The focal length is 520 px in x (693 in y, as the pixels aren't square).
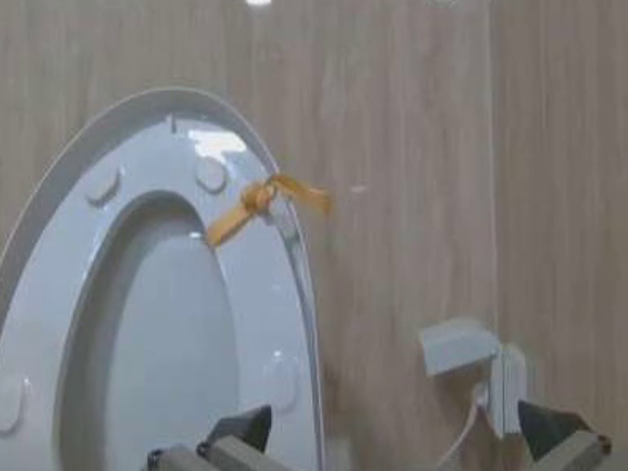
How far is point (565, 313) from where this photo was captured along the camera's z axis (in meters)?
0.594

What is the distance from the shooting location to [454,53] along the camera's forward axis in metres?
0.902

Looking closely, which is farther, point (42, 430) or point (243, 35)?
point (243, 35)

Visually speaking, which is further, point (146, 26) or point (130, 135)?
point (146, 26)

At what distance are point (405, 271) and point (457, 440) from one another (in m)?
0.244

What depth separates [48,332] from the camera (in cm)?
61.9

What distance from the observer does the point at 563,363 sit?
0.601 m

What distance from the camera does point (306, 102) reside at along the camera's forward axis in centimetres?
92.6

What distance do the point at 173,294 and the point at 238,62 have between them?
0.394 m

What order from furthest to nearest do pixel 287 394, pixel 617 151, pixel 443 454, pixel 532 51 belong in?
pixel 443 454
pixel 532 51
pixel 287 394
pixel 617 151

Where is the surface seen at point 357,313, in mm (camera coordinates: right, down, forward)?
(81, 104, 912)

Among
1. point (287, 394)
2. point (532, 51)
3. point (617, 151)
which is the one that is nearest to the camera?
point (617, 151)

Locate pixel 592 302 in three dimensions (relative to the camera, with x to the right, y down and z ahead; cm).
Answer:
(30.4, 5.4, 52.2)

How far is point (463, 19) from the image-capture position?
2.950ft

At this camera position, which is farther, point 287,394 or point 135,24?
point 135,24

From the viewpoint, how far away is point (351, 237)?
0.919 m

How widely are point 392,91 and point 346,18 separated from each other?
0.125 meters

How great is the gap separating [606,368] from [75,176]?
64.8 cm

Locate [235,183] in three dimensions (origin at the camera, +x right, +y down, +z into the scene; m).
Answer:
(-0.091, -0.047, 0.632)

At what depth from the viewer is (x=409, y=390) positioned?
89.9cm

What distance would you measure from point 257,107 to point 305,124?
86 mm

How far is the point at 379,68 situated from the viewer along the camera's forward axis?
0.914m

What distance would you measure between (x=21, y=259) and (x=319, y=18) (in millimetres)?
543
